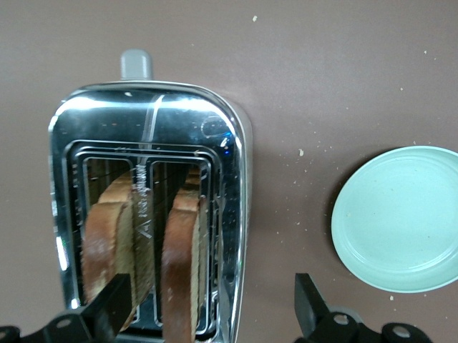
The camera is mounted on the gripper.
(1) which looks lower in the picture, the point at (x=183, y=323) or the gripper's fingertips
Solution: In the picture, the point at (x=183, y=323) appears lower than the gripper's fingertips.
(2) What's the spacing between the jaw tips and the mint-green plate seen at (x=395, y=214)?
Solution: My estimate: 0.307 m.
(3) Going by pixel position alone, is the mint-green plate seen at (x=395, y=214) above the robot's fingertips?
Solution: Yes.
